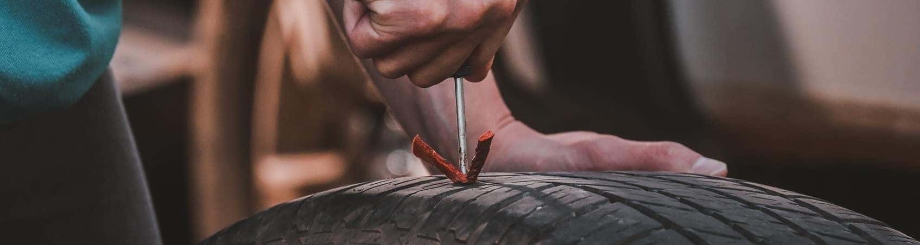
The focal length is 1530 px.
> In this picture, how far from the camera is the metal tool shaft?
It's 86.9 cm away.
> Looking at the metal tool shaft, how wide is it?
That'd be about 0.5 cm.
